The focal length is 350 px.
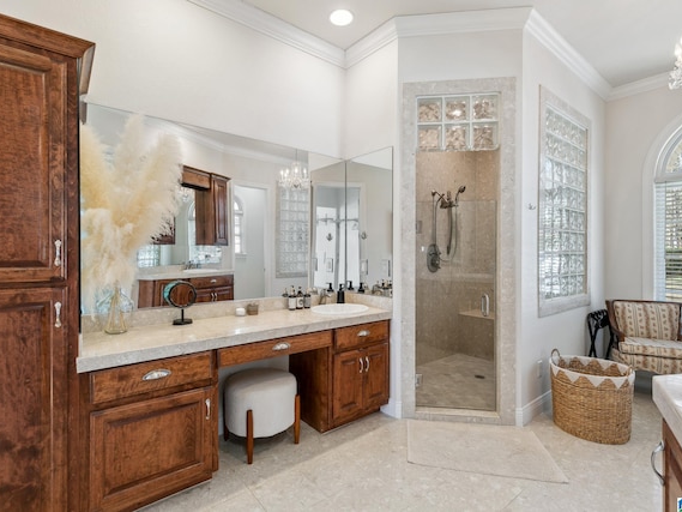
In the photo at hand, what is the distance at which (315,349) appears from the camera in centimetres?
253

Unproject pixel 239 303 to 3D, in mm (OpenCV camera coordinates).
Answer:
(-777, 362, 2641)

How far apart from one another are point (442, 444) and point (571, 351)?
5.99 feet

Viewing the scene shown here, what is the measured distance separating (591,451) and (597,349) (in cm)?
189

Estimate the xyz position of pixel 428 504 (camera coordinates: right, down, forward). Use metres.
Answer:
(0.46, 1.33, 1.90)

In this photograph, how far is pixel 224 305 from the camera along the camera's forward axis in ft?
8.42

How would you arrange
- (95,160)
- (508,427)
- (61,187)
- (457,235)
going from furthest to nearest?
(457,235) → (508,427) → (95,160) → (61,187)

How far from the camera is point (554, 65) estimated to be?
316 cm

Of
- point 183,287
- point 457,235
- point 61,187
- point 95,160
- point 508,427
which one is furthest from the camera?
point 457,235

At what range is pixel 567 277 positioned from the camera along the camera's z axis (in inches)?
135

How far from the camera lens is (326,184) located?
3.17 metres

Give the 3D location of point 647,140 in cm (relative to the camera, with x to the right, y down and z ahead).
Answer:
(322, -121, 381)

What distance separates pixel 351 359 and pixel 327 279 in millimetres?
821

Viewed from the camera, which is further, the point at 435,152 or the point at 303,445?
the point at 435,152

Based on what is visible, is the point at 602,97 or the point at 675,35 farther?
the point at 602,97

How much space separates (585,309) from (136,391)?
404 cm

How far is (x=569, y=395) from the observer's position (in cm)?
266

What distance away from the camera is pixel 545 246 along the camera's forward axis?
3.13 metres

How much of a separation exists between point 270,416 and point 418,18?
3.10 metres

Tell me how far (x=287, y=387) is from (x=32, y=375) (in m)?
1.37

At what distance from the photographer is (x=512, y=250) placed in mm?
2831

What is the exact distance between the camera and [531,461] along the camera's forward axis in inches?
91.0

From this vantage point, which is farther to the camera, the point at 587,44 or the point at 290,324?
the point at 587,44
